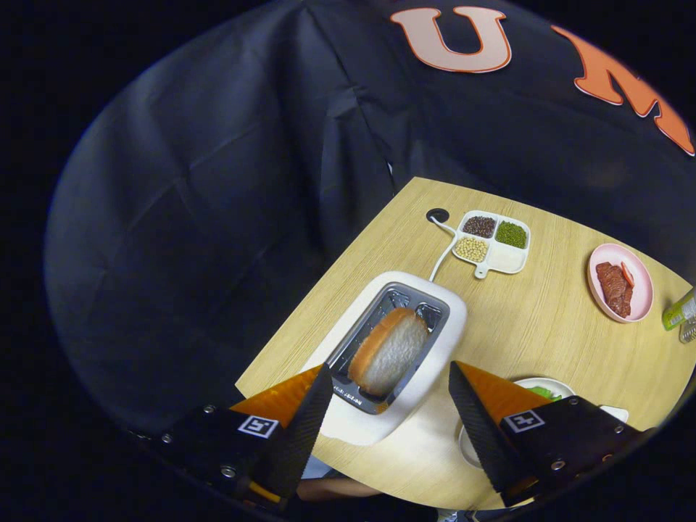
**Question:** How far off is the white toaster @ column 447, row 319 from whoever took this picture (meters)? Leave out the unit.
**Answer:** 0.214

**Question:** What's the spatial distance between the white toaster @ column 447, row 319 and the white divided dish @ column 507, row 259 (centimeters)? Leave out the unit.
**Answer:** 27.1

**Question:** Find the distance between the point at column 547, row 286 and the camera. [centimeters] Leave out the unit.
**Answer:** 32.6

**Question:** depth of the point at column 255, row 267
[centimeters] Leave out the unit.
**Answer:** 73.0

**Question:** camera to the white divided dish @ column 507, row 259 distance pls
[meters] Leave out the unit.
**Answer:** 0.379

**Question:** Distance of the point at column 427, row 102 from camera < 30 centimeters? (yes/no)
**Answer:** no

